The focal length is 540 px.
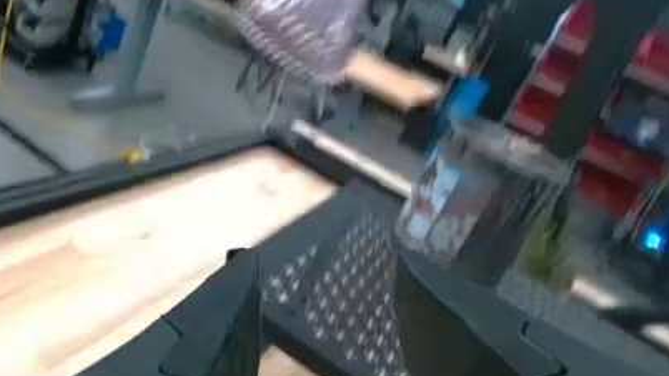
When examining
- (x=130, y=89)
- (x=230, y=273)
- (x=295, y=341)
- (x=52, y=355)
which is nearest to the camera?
(x=230, y=273)

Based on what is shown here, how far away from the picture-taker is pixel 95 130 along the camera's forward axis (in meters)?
2.563

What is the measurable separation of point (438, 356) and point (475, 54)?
4429 millimetres

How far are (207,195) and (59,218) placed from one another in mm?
181

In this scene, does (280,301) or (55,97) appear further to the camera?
(55,97)

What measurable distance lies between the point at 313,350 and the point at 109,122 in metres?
2.765

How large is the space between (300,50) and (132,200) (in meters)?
0.339

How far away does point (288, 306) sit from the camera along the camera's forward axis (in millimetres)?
252

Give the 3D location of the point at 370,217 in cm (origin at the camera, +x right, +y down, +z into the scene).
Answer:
(2.4, 2.1, 38.6)

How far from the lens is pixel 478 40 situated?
13.908 ft

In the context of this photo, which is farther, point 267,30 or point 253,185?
point 253,185

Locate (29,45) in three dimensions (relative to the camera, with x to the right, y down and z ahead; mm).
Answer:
(-1674, -781, 2786)

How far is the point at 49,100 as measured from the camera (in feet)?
8.546

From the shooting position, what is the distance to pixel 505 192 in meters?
0.308

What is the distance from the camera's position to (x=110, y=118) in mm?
2756

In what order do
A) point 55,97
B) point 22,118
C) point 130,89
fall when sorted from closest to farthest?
point 22,118 < point 55,97 < point 130,89

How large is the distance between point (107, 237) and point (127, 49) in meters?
2.854

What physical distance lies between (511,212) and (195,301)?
26.4 cm

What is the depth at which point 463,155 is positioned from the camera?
0.316 metres

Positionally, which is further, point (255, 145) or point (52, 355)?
point (255, 145)

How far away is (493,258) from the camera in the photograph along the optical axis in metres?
0.328

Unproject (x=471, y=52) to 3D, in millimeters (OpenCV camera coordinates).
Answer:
(1043, -1046, 4260)

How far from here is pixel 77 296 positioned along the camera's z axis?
1.251 feet
